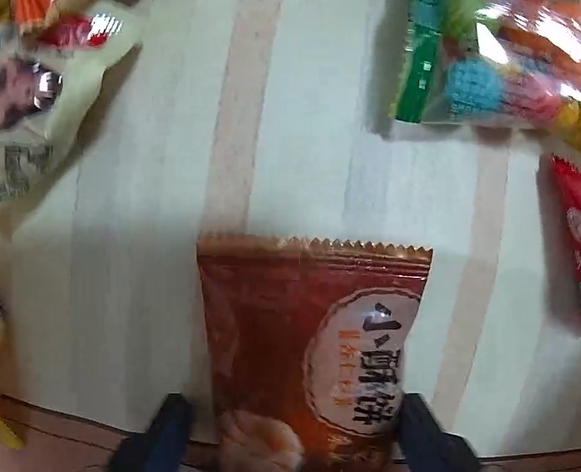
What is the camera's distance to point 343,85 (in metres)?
0.122

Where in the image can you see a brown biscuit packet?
[320,347]

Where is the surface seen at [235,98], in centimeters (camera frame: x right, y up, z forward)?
(-1.8, 4.7, 12.2)

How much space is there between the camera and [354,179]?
123 mm

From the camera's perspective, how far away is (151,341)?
0.124 metres

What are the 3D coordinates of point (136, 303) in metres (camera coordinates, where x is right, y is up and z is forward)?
(-0.053, -0.022, 0.123)

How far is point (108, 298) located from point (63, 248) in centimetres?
2.6

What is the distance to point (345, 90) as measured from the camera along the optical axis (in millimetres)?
122

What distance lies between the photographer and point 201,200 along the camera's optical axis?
122 mm

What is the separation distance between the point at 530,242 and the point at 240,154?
110 millimetres

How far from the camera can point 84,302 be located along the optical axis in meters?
0.123

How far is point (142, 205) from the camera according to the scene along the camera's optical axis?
0.122 m

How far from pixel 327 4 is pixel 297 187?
0.070 m

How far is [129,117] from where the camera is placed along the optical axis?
0.121 meters

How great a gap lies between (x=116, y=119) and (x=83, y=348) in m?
0.084
